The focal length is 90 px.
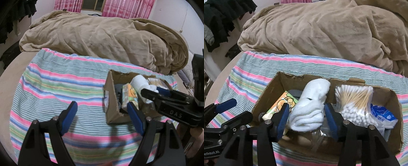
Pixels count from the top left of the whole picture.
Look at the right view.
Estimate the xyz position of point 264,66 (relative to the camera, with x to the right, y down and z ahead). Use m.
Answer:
(-0.150, -0.058, 0.293)

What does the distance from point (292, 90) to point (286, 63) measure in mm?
117

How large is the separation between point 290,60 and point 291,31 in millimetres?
137

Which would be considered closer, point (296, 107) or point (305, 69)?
point (296, 107)

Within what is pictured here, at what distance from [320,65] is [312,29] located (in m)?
0.134

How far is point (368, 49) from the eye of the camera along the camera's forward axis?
196 millimetres

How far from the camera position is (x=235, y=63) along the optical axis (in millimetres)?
429

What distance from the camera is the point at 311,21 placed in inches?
10.78

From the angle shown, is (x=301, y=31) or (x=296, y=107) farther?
(x=301, y=31)

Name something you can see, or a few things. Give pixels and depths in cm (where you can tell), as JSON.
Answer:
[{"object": "rolled white sock", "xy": [312, 106], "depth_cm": 10.6}, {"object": "heaped tan comforter", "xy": [330, 32], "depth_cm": 23.6}, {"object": "yellow-orange printed pack", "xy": [280, 105]}, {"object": "blue-and-white packet", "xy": [383, 115]}, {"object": "open cardboard box", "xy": [396, 117]}]

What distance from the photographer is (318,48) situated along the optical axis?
279 mm

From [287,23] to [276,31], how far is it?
0.062 meters

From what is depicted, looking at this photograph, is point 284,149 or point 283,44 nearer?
point 284,149

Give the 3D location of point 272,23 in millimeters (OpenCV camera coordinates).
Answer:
(-164, -286, 349)

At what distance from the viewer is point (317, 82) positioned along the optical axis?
147mm

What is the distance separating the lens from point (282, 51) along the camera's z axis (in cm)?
34.6

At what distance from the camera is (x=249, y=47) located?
0.487 metres

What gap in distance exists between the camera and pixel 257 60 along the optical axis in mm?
306
